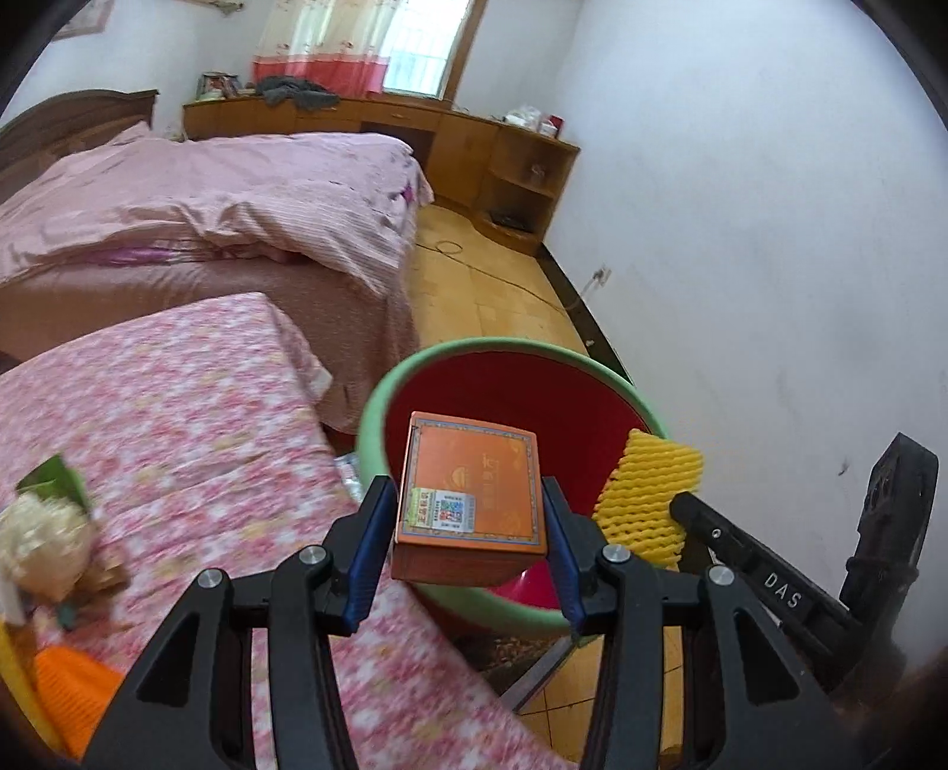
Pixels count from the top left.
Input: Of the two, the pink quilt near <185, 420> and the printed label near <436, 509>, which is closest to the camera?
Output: Pretty sure it's the printed label.
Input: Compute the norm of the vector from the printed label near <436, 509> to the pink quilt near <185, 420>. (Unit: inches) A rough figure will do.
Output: I get 8 in.
